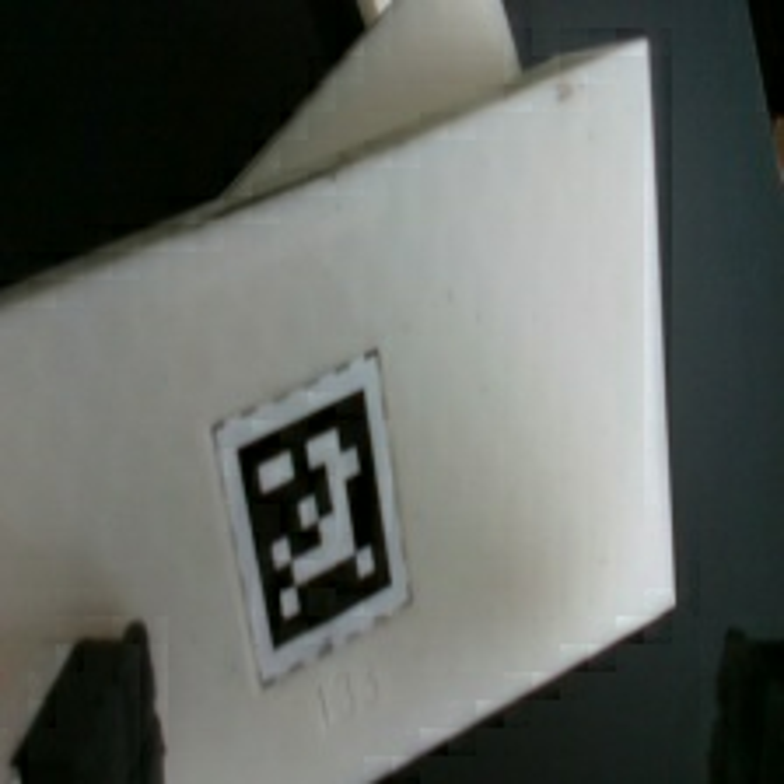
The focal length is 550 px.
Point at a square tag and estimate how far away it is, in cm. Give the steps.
Location: (309, 484)
Endpoints: (236, 534), (394, 505)
Span in pixels = √((394 − 236)² + (534 − 505)²) = 161 px
Real span ≈ 2.4 cm
Distance = focal length × real span ÷ span in pixels = 550 × 2.4 ÷ 161 = 8.2 cm
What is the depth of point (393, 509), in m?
0.09
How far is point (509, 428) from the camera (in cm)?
8.9
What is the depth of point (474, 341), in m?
0.09
